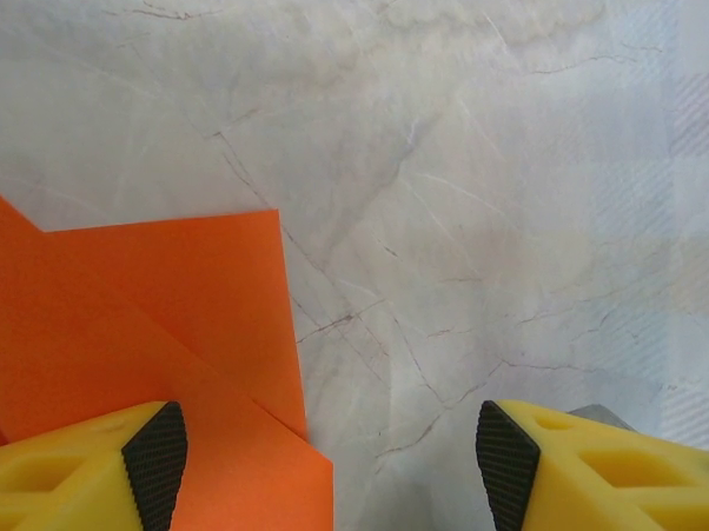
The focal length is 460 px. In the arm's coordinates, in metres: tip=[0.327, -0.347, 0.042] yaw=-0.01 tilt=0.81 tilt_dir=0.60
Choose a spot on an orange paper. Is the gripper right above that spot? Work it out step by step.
Orange paper: at (55, 351)
Spot straight below the gripper: (277, 401)
Error right in the picture ≈ -0.044 m
Error up in the picture ≈ 0.020 m
Picture right, in the arm's axes = (cos(yaw), sin(yaw)) = (cos(-0.01), sin(-0.01)) = (1.000, -0.010)
Picture up, in the arm's axes = (-sin(yaw), cos(yaw)) = (0.010, 1.000)
Move = error right × picture right + error up × picture up = -0.044 × (1.000, -0.010) + 0.020 × (0.010, 1.000) = (-0.044, 0.020) m
Target = tip + move = (0.327, -0.347) + (-0.044, 0.020) = (0.283, -0.327) m
Distance to move = √((-0.044)² + 0.020²) = 0.048 m
Lined up (within 0.02 m)? 0.048 ≥ 0.02, so no
